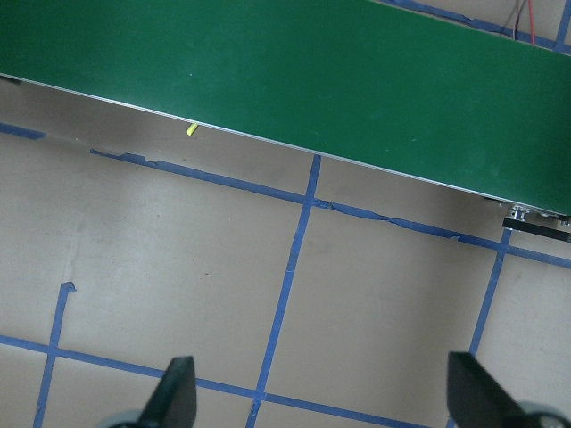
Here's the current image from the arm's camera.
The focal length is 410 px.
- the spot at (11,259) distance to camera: 47 centimetres
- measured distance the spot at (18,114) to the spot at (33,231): 13 centimetres
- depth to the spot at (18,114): 45 centimetres
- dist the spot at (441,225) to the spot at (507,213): 8 centimetres
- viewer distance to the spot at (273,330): 49 centimetres
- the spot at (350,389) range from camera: 50 centimetres
